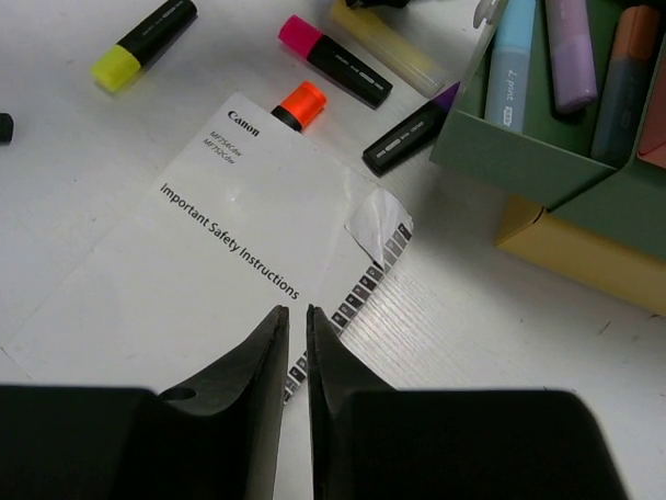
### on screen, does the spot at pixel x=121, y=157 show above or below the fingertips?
above

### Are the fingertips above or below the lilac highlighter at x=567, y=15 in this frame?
below

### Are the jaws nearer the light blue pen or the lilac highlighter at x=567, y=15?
the light blue pen

